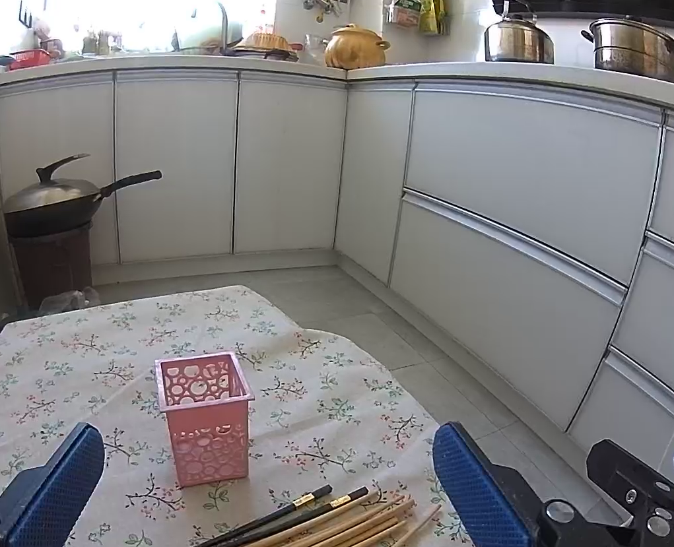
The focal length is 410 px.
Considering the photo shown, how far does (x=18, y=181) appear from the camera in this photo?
966 millimetres

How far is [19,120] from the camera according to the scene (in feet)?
2.97

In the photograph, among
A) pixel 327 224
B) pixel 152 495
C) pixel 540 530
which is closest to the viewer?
pixel 540 530

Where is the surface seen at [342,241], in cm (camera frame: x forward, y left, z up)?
(155.7, -2.1, 12.4)

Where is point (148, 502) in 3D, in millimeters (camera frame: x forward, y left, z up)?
(293, 163, -204)

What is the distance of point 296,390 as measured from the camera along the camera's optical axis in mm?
487

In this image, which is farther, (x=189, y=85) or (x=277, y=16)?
(x=277, y=16)

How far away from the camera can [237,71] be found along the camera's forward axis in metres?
1.20

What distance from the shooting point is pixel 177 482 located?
322 millimetres

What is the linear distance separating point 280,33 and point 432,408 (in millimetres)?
1709

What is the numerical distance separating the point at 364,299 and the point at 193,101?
87.9cm

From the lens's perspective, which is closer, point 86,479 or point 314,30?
point 86,479

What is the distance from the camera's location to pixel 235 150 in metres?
1.30

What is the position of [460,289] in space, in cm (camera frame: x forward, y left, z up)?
(101.6, -31.9, -3.7)

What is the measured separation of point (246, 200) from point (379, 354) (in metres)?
0.70

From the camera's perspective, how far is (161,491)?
30.8 centimetres

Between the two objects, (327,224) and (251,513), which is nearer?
(251,513)

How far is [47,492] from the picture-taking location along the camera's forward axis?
2.49 inches

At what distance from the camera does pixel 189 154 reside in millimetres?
1229

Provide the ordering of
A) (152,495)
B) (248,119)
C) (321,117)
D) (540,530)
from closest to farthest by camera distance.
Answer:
1. (540,530)
2. (152,495)
3. (248,119)
4. (321,117)

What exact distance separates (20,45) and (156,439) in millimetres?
1600

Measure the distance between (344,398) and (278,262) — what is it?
1105 mm

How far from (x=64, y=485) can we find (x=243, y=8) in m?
2.06
